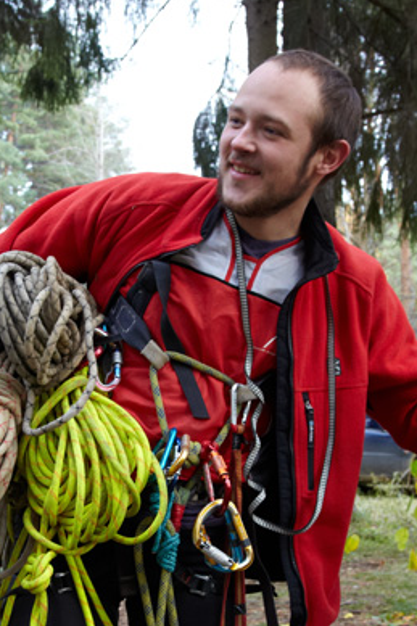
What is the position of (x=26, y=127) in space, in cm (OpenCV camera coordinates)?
(-577, -580, 3282)

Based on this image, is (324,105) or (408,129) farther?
(408,129)

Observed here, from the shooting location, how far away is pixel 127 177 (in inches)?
77.1

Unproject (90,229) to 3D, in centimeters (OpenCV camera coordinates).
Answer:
(-22, -15, 190)

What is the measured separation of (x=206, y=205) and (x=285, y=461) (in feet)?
1.64

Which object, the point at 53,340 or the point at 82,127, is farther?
the point at 82,127

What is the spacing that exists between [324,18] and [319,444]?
6393mm

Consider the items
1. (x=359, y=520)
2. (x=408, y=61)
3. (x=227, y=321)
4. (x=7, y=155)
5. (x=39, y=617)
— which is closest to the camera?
(x=39, y=617)

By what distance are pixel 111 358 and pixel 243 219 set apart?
356 mm

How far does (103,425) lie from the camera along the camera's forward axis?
1715mm

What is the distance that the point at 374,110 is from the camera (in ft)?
25.4

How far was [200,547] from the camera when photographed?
5.72 ft

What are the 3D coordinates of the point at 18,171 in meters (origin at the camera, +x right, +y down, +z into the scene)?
(-5.64, -4.16, 30.60)

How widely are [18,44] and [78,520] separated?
727 centimetres

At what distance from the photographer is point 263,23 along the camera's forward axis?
21.3ft

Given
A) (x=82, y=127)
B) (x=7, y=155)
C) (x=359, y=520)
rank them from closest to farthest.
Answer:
(x=359, y=520) < (x=7, y=155) < (x=82, y=127)

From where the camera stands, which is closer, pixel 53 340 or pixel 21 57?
pixel 53 340

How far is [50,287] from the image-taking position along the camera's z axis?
1714 mm

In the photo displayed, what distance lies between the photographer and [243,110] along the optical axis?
190cm

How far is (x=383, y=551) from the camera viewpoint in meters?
8.24

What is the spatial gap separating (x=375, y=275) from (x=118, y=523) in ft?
2.43

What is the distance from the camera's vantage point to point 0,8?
8.18 m

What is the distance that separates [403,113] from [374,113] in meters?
0.21
